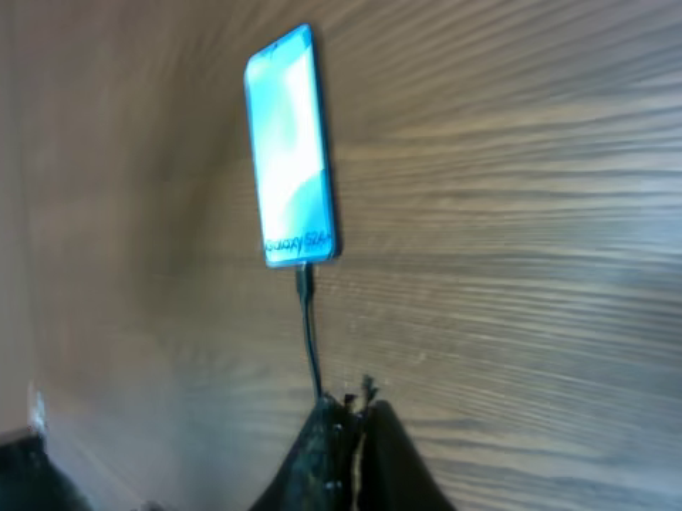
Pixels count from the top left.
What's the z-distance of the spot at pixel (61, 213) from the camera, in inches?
Roughly 26.5 inches from the viewpoint.
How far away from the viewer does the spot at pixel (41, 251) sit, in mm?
It's roughly 752 millimetres from the lens.
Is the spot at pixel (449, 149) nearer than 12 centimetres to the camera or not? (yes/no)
no
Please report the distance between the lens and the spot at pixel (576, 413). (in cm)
Close to 21.1 centimetres.
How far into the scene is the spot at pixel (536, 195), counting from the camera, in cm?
Its depth is about 21.8 centimetres.
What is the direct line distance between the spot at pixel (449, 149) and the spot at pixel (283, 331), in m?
approx 0.187 metres
